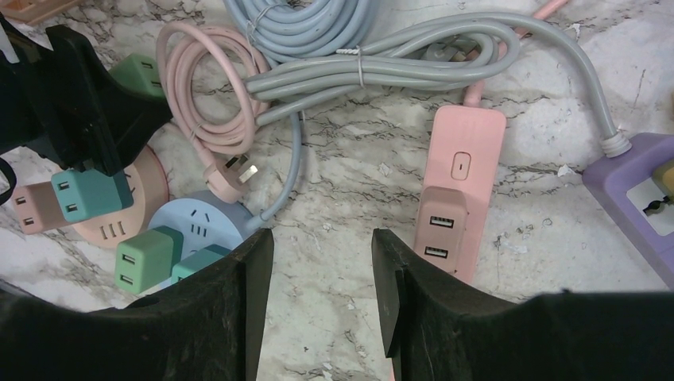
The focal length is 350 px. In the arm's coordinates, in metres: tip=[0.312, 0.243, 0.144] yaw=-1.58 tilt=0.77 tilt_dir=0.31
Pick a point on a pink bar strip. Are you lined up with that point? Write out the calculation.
Pink bar strip: pixel (475, 151)
Going straight down, the gripper lands at: (377, 191)
Error right in the picture ≈ 0.069 m
Error up in the picture ≈ 0.034 m
Picture right, in the arm's axes = (cos(yaw), sin(yaw)) = (cos(-1.58), sin(-1.58)) = (-0.009, -1.000)
Picture up, in the arm's axes = (-sin(yaw), cos(yaw)) = (1.000, -0.009)
Move = error right * picture right + error up * picture up = 0.069 * (-0.009, -1.000) + 0.034 * (1.000, -0.009) = (0.033, -0.069) m
Goal = tip + move = (0.312, 0.243) + (0.033, -0.069) = (0.345, 0.174) m
Length of the move = sqrt(0.033^2 + (-0.069)^2) = 0.076 m
Lined up (within 0.02 m)? 0.076 >= 0.02, so no
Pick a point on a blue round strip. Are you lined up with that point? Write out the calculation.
Blue round strip: pixel (203, 223)
Going straight down, the gripper lands at: (377, 191)
Error right in the picture ≈ -0.142 m
Error up in the picture ≈ -0.027 m
Picture right, in the arm's axes = (cos(yaw), sin(yaw)) = (cos(-1.58), sin(-1.58)) = (-0.009, -1.000)
Picture up, in the arm's axes = (-sin(yaw), cos(yaw)) = (1.000, -0.009)
Move = error right * picture right + error up * picture up = -0.142 * (-0.009, -1.000) + (-0.027) * (1.000, -0.009) = (-0.026, 0.142) m
Goal = tip + move = (0.312, 0.243) + (-0.026, 0.142) = (0.286, 0.385) m
Length of the move = sqrt((-0.026)^2 + 0.142^2) = 0.144 m
Lined up (within 0.02 m)? 0.144 >= 0.02, so no
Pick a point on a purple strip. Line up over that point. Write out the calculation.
Purple strip: pixel (636, 198)
Going straight down, the gripper lands at: (377, 191)
Error right in the picture ≈ 0.158 m
Error up in the picture ≈ 0.006 m, ignoring height (the point only appears below the landing spot because of the viewpoint)
Picture right, in the arm's axes = (cos(yaw), sin(yaw)) = (cos(-1.58), sin(-1.58)) = (-0.009, -1.000)
Picture up, in the arm's axes = (-sin(yaw), cos(yaw)) = (1.000, -0.009)
Move = error right * picture right + error up * picture up = 0.158 * (-0.009, -1.000) + 0.006 * (1.000, -0.009) = (0.005, -0.158) m
Goal = tip + move = (0.312, 0.243) + (0.005, -0.158) = (0.317, 0.085) m
Length of the move = sqrt(0.005^2 + (-0.158)^2) = 0.158 m
Already lined up (within 0.02 m)? 0.158 >= 0.02, so no
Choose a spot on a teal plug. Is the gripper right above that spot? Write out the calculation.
Teal plug: pixel (87, 194)
Going straight down, the gripper lands at: (377, 191)
Error right in the picture ≈ -0.215 m
Error up in the picture ≈ 0.000 m
Picture right, in the arm's axes = (cos(yaw), sin(yaw)) = (cos(-1.58), sin(-1.58)) = (-0.009, -1.000)
Picture up, in the arm's axes = (-sin(yaw), cos(yaw)) = (1.000, -0.009)
Move = error right * picture right + error up * picture up = -0.215 * (-0.009, -1.000) + 0.000 * (1.000, -0.009) = (0.002, 0.215) m
Goal = tip + move = (0.312, 0.243) + (0.002, 0.215) = (0.314, 0.458) m
Length of the move = sqrt(0.002^2 + 0.215^2) = 0.215 m
Lined up (within 0.02 m)? 0.215 >= 0.02, so no
